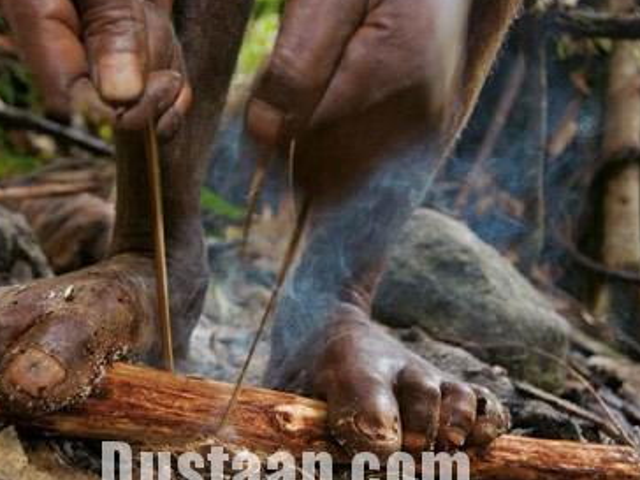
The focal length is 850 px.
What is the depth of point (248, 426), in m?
0.466
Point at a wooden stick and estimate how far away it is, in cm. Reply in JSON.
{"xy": [306, 426], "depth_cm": 47.6}
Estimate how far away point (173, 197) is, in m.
0.630
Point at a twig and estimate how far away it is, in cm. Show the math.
Pixel: (159, 245)
Opposite edges: (150, 122), (169, 370)
Size in pixels = √((169 − 150)² + (370 − 122)²) = 249 px
Real size ≈ 12.5 cm
Depth = focal length × real size / size in pixels = 850 × 12.5 / 249 = 42.7 cm
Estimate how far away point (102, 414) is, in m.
0.440
